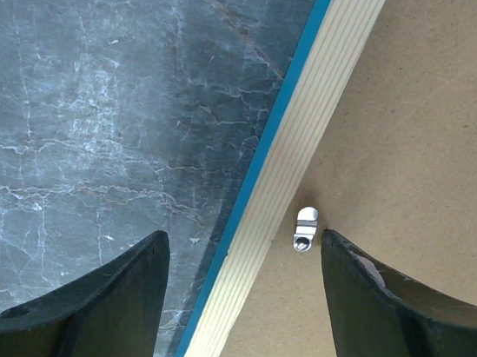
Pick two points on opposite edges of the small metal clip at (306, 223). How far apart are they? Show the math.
Physical size ≈ 1.9 cm
Edges: (302, 251), (309, 206)
Apparent size = √((309 − 302)² + (251 − 206)²) = 46 px
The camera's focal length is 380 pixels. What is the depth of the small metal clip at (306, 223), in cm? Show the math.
Depth = focal length × physical size ÷ apparent size = 380 × 1.9 ÷ 46 = 15.7 cm
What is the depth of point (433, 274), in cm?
16.4
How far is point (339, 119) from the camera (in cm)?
13.5
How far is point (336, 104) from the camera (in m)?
0.132
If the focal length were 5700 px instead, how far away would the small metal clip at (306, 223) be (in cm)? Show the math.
Depth = focal length × physical size ÷ apparent size = 5700 × 1.9 ÷ 46 = 235.4 cm
